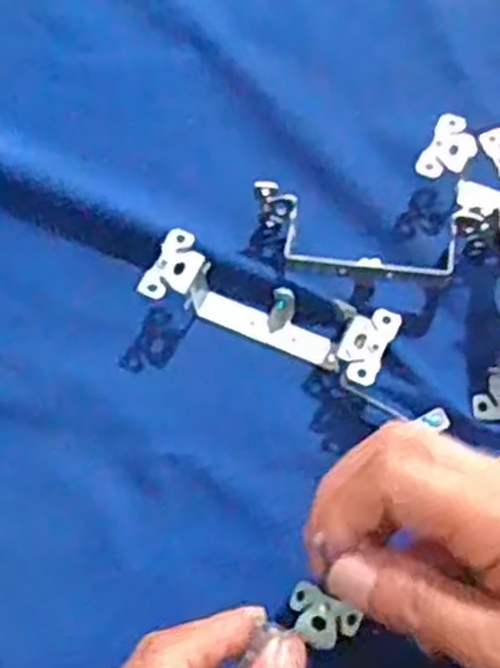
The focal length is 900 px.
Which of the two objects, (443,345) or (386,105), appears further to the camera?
(386,105)

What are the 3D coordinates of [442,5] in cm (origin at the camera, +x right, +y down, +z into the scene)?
(9.7, -16.5, 45.9)

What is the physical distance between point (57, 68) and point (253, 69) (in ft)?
0.317

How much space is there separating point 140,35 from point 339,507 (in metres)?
0.286

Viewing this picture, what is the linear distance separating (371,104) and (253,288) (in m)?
0.114

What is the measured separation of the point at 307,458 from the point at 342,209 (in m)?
0.117

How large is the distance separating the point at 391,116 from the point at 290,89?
5.1 centimetres

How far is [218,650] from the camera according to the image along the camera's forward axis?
288 millimetres

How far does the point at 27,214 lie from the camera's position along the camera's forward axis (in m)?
0.425

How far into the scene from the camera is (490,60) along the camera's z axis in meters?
0.440

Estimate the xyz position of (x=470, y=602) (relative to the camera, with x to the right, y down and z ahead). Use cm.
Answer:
(6.8, 8.3, 26.9)

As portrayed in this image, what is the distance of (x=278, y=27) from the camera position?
1.509 feet

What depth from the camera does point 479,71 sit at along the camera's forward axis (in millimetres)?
439

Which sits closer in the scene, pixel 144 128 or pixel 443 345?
pixel 443 345

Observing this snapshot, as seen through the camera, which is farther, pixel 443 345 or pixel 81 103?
pixel 81 103

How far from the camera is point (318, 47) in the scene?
1.493ft

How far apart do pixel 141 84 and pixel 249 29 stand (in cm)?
6.1

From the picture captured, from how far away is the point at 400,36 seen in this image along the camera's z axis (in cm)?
45.5

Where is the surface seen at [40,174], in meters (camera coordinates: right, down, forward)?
(-0.097, -0.073, 0.432)

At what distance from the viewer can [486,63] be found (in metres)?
0.440

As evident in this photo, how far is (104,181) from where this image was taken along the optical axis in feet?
1.411
